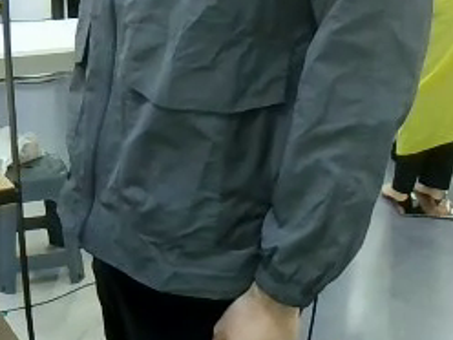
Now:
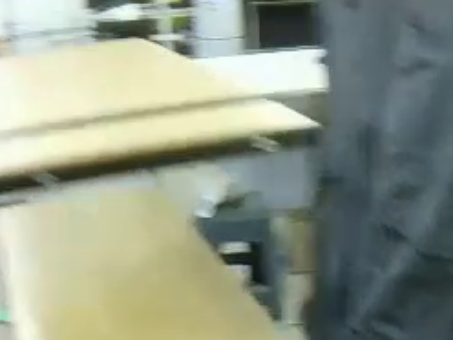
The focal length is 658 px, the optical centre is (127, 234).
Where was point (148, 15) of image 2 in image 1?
out of view
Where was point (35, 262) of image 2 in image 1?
out of view
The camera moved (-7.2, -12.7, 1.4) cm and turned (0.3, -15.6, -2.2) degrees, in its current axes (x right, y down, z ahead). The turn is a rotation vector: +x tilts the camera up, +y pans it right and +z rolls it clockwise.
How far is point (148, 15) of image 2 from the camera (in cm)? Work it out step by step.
In image 1: out of view, so can't triangulate
Depth by eye: about 575.5 cm
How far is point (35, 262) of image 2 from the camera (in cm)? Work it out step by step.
In image 1: out of view, so can't triangulate
Depth by eye: about 65.1 cm
